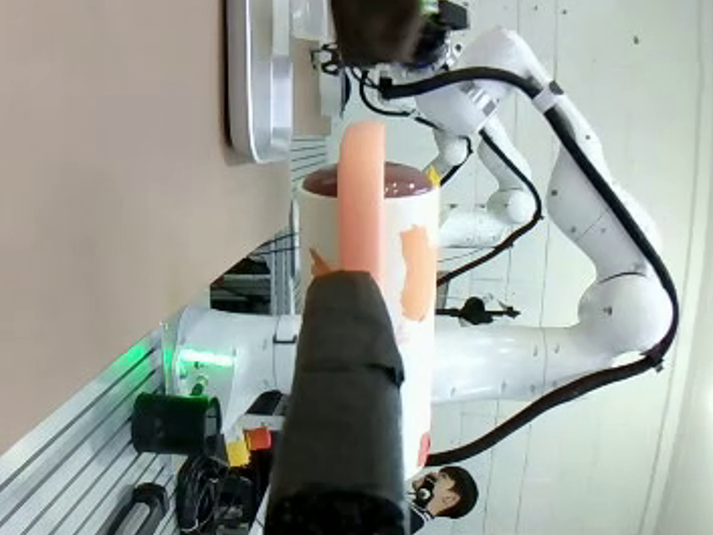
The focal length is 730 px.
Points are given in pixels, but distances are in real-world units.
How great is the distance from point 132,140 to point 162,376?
549 mm

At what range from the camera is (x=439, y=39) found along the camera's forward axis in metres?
0.904

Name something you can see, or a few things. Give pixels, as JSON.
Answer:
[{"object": "white cup", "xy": [368, 212]}]

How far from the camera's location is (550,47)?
382.1 centimetres

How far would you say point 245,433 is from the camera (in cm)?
119.0

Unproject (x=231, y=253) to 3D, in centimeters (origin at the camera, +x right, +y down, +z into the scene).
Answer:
(-13.9, -1.7, 81.4)

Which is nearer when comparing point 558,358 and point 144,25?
point 144,25

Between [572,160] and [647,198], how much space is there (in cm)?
317.5

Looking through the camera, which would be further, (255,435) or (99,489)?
(255,435)

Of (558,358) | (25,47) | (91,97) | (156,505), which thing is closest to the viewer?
(25,47)

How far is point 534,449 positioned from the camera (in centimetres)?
412.7

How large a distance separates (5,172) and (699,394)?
3951 millimetres

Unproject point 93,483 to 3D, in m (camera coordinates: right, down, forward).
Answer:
(-0.293, 0.239, 0.758)

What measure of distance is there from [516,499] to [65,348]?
13.680 ft

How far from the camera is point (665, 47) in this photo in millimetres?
3742

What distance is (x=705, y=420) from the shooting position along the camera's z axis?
11.531ft

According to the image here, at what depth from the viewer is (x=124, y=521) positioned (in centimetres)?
80.8

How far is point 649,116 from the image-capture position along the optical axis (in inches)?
149.94
